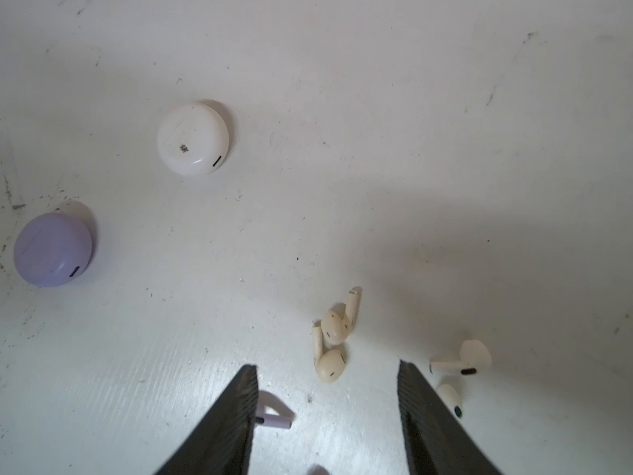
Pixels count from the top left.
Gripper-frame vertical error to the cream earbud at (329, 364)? down 54 millimeters
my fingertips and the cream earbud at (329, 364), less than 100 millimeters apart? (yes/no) yes
